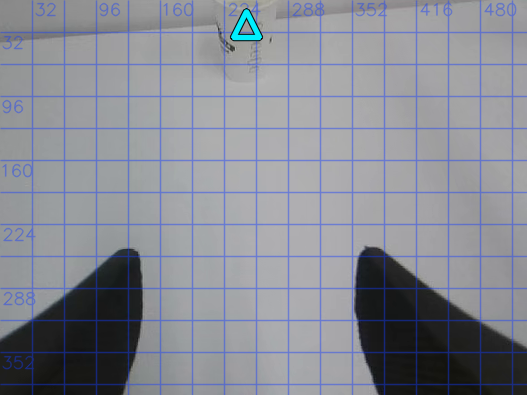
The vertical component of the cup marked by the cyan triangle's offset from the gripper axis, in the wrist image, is 1.7 inches up.
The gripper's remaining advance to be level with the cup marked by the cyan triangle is 16.7 inches.
